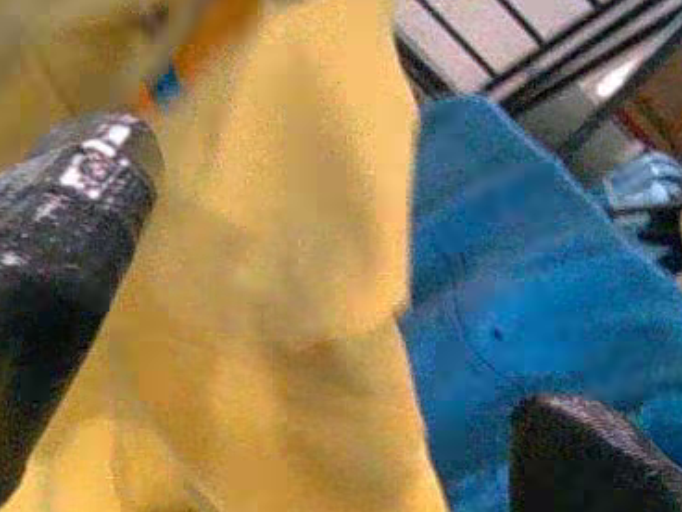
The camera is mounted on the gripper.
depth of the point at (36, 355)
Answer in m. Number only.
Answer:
0.063
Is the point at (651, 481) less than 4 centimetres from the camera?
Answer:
no
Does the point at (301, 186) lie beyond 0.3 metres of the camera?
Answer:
no
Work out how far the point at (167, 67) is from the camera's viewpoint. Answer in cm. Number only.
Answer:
13.8
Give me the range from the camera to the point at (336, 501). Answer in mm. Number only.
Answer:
128
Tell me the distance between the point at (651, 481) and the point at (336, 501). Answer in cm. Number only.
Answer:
6.0
